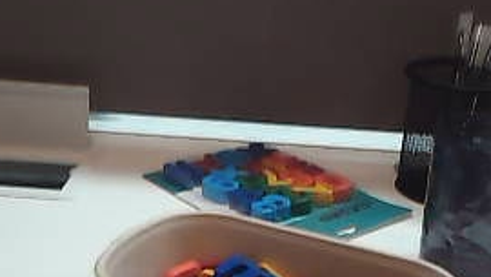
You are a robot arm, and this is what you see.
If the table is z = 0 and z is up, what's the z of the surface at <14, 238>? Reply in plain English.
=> Its height is 0.0 cm.
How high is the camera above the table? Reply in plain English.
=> The camera is at 25.4 cm.
